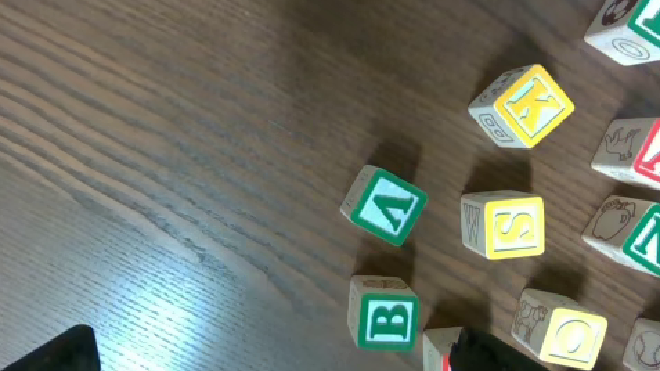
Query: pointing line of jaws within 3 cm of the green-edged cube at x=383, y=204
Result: Nope.
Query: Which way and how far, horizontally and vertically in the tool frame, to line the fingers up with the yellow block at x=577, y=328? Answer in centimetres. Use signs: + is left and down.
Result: -15.9, 9.3
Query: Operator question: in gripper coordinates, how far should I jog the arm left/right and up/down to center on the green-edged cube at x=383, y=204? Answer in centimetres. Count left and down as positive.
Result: -5.6, 3.1
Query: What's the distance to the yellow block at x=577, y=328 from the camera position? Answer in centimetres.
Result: 23.1
